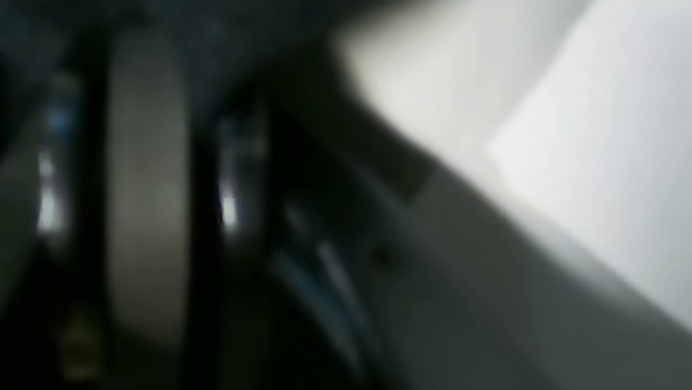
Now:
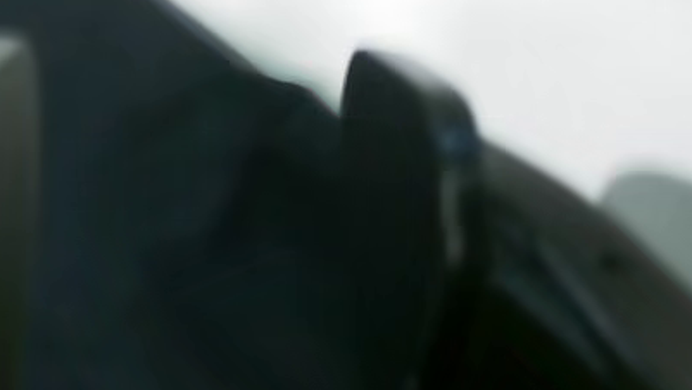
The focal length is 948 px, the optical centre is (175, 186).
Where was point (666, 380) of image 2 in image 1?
on the gripper
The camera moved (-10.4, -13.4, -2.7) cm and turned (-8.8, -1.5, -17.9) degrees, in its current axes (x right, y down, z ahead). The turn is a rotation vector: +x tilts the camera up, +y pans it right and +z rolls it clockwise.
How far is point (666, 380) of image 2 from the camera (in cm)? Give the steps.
In image 1: it moves with the camera, so can't triangulate
Depth by eye ≈ 6.6 cm
